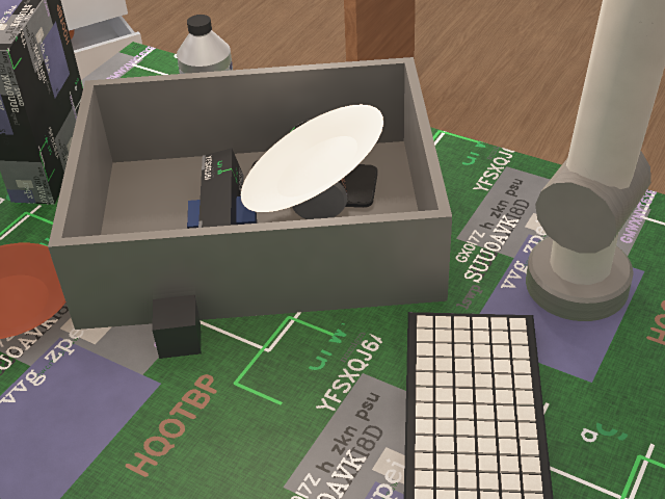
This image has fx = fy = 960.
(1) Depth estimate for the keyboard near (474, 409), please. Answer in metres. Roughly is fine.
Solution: 0.91
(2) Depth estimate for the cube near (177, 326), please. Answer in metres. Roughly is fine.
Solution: 0.96
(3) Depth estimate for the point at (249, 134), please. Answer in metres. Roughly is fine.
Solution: 1.22
